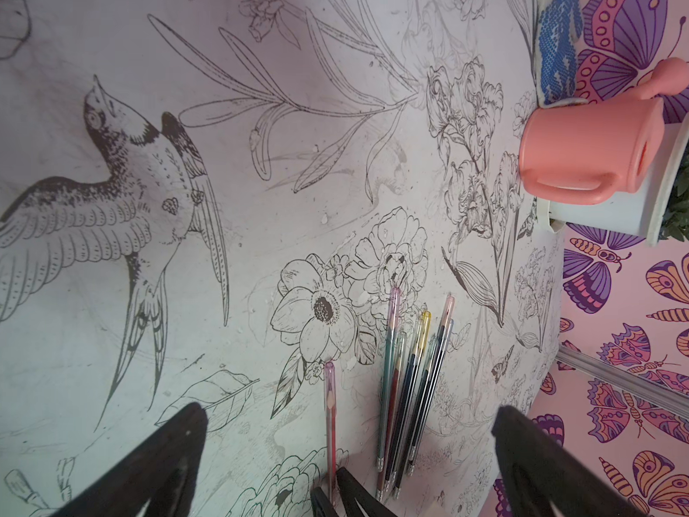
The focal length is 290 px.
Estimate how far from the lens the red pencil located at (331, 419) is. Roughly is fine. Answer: 10 inches
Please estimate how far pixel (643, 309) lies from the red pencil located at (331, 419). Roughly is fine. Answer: 30 inches
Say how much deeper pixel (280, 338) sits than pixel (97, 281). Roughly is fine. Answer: 3 inches
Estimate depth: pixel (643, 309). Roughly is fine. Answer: 25 inches
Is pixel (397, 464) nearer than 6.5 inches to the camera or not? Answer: Nope
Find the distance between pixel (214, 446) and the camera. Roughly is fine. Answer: 8 inches
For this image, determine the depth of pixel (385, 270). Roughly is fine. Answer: 10 inches
